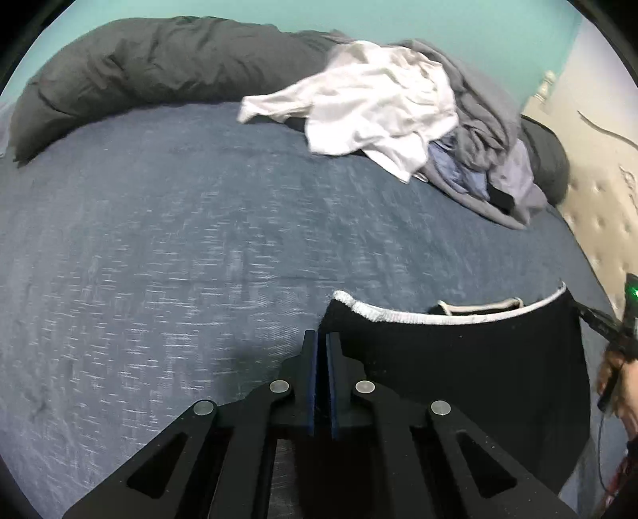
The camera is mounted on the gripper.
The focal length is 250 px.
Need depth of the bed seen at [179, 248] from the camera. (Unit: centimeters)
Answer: 18.8 centimeters
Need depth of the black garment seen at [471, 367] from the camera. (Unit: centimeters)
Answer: 16.9 centimeters
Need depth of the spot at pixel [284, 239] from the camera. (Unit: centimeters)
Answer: 22.4 centimeters
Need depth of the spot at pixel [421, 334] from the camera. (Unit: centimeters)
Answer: 17.3 centimeters
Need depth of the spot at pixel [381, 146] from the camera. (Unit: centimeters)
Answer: 35.5 centimeters
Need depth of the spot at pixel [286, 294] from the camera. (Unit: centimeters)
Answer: 19.3 centimeters
